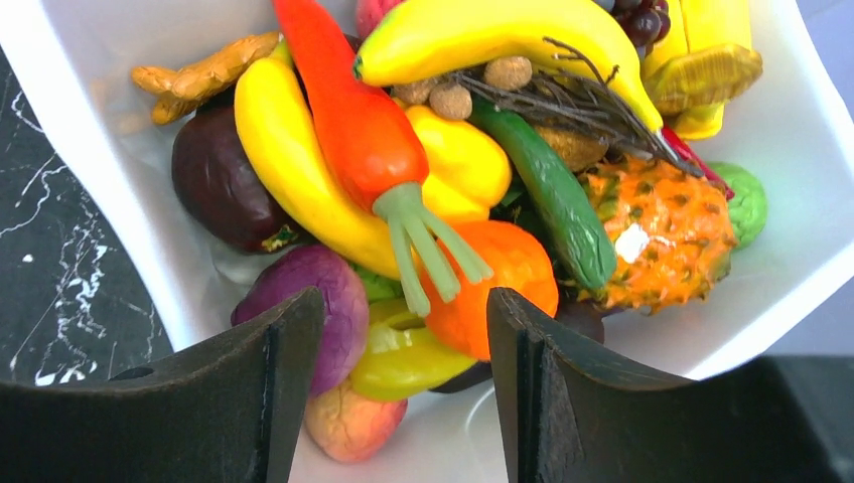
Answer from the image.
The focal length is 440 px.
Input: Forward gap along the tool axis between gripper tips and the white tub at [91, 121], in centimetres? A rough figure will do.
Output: The gripper's remaining advance to be level with the white tub at [91, 121] is 5 centimetres.
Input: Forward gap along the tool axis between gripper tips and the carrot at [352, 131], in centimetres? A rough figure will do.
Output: The gripper's remaining advance to be level with the carrot at [352, 131] is 7 centimetres.
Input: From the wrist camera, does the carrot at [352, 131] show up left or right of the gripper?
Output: For alignment with the carrot at [352, 131], the direction of travel is left.
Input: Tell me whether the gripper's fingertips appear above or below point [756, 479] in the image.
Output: The gripper's fingertips appear above point [756, 479] in the image.
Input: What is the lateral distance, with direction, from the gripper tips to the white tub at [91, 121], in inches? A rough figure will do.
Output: In the left-right direction, the white tub at [91, 121] is displaced from the claw by 4 inches to the left.
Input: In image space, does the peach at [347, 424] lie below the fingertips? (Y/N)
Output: Y.
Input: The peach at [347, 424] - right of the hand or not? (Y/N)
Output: N
